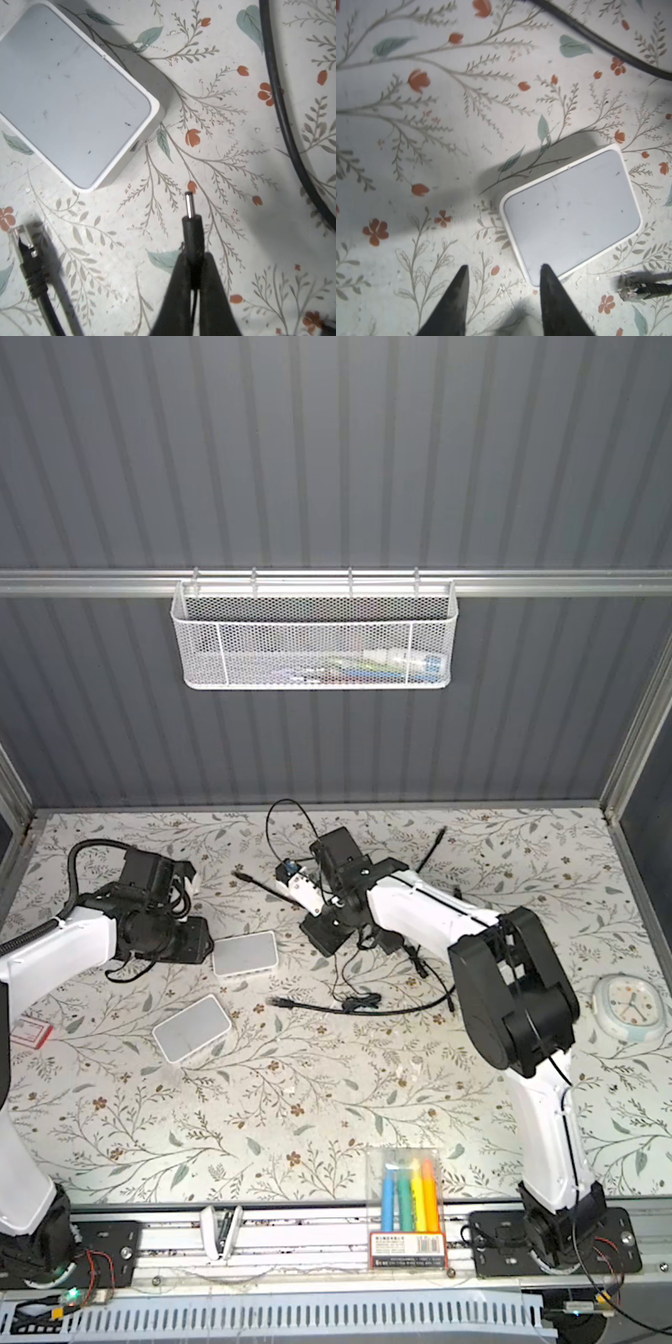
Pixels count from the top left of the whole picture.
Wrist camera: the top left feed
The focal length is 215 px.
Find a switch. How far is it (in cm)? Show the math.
Pixel: (64, 95)
Endpoints: (25, 143), (106, 52)
Size in pixels = sqrt((106 - 25)^2 + (143 - 52)^2) = 122 px
True size: about 7.1 cm
Depth = focal length * true size / size in pixels = 215 * 7.1 / 122 = 12.5 cm
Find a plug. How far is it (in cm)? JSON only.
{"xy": [192, 234], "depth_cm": 8.4}
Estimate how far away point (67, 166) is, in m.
0.128
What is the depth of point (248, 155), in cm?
14.5
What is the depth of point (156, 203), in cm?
14.6
